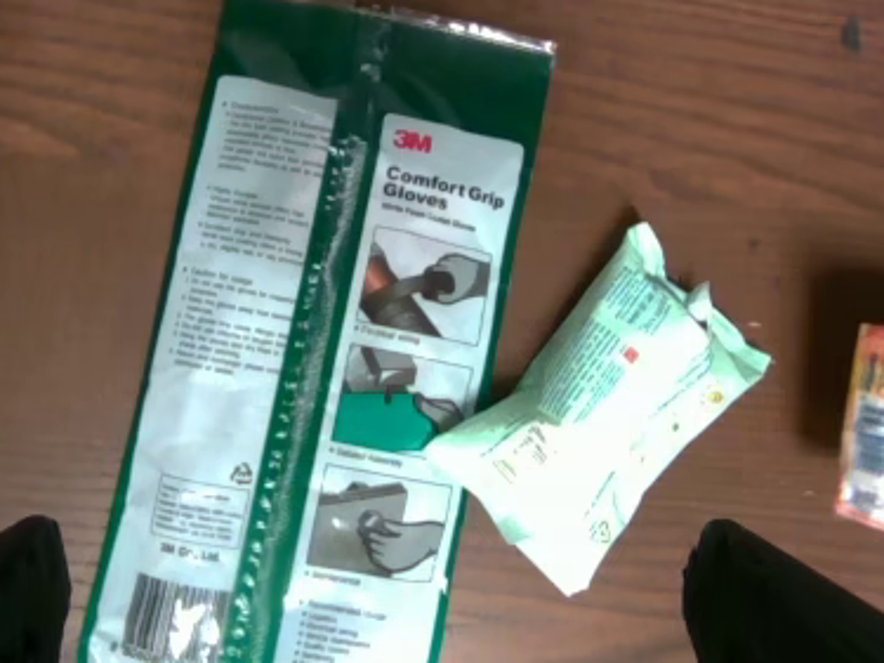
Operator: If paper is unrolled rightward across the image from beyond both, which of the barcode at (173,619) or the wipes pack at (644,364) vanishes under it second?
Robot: The wipes pack
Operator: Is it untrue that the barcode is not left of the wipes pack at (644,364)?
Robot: Yes
